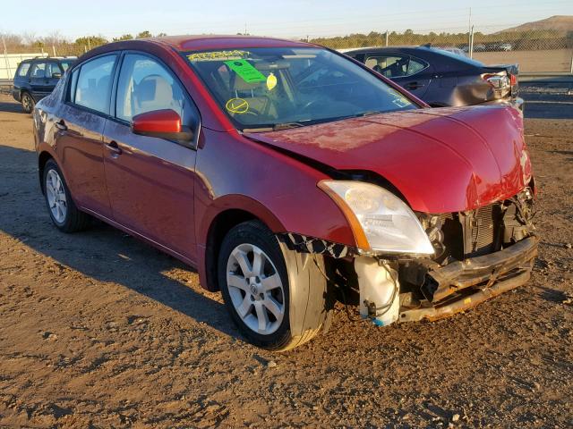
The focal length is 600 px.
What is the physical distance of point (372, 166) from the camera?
3.08 metres

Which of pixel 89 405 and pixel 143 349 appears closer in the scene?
pixel 89 405

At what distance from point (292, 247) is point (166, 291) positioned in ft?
5.26

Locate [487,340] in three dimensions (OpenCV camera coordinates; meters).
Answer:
(1.20, 0.75, 3.58)

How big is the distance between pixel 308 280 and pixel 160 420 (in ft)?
3.38

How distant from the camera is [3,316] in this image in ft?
13.5

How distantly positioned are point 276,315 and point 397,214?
925mm

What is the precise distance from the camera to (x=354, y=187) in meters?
3.05

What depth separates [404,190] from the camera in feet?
9.99

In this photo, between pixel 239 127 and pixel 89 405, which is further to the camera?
pixel 239 127

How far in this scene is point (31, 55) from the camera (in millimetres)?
34125

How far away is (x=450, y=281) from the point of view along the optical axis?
310cm

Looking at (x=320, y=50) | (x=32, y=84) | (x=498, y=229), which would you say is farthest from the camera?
(x=32, y=84)

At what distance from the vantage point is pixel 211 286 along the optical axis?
152 inches

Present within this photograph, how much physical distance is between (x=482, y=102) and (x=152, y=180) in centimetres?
603

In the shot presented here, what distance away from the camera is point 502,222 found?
11.6 feet

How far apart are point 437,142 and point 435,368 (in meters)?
1.25

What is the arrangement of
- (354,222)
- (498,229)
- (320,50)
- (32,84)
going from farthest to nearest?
1. (32,84)
2. (320,50)
3. (498,229)
4. (354,222)

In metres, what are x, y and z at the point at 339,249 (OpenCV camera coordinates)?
(0.27, 0.18, 3.02)

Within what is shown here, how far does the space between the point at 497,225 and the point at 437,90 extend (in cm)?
579

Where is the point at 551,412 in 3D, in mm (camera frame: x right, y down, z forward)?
(1269, 951, 2877)

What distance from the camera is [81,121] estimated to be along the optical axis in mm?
5121

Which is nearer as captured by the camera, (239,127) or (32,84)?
(239,127)
